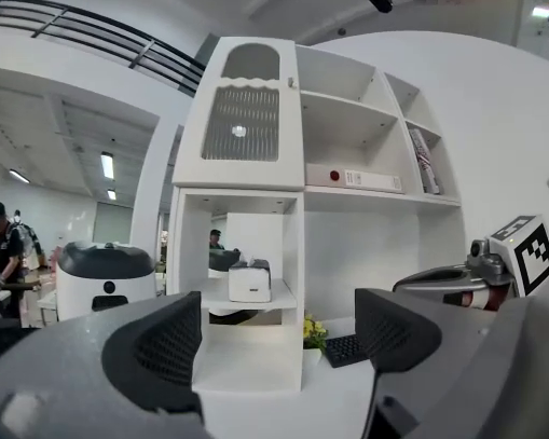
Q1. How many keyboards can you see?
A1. One keyboard.

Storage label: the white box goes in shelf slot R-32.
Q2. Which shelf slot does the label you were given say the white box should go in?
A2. The white box should go in shelf slot R-32.

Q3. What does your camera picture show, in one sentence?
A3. It shows a white shelving unit above a white desk in a bright indoor space, seen between the dark jaws of my gripper.

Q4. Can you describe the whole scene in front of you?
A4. I see a white desk with a tall white shelving unit on it, including a cabinet door with a ribbed glass panel. A white box-shaped item sits in an open compartment, with yellow flowers and a black keyboard lower down and a white and black appliance to the left. People are visible in the background of a bright indoor space.

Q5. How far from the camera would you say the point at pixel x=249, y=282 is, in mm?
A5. Depth: 322 mm.

